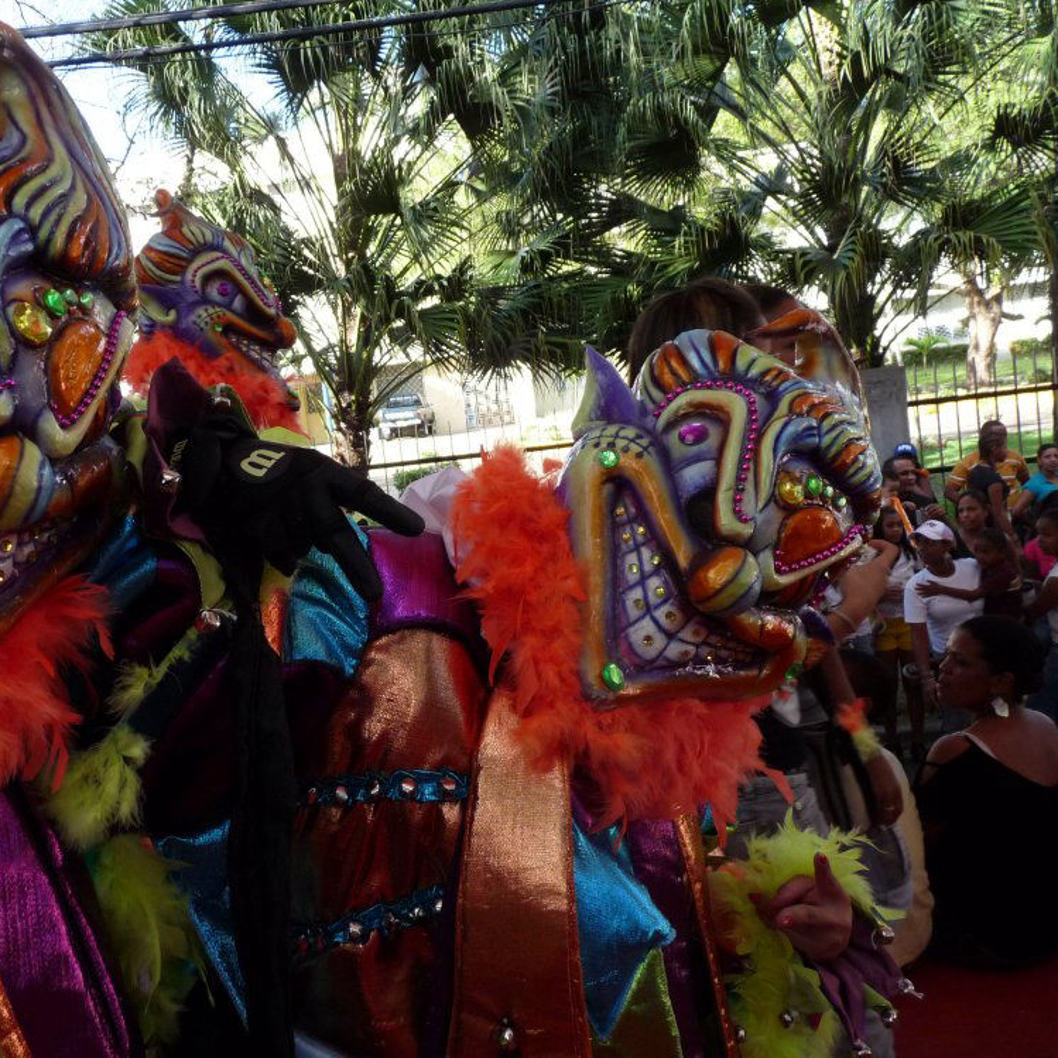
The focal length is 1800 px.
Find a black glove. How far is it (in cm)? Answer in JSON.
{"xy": [264, 486], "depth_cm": 147.6}
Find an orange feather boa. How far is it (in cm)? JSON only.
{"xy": [551, 650], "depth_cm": 163.3}
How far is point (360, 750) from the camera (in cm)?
163.3
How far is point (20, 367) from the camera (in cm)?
138.5
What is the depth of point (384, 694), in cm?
163.6
